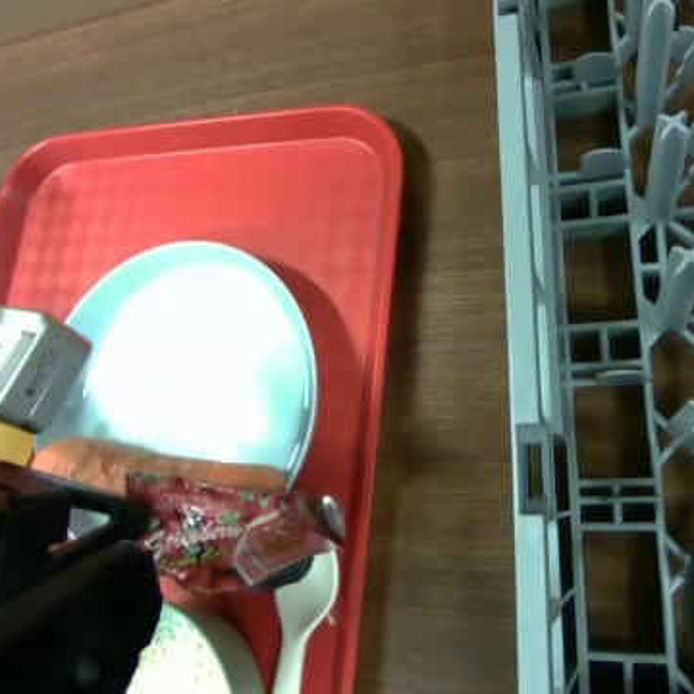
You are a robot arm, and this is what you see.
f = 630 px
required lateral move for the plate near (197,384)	left
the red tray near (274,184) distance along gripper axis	0.314m
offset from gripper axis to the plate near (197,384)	left 0.128m and down 0.099m
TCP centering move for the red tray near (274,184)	left 0.088m and up 0.003m
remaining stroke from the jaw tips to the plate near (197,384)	0.247m
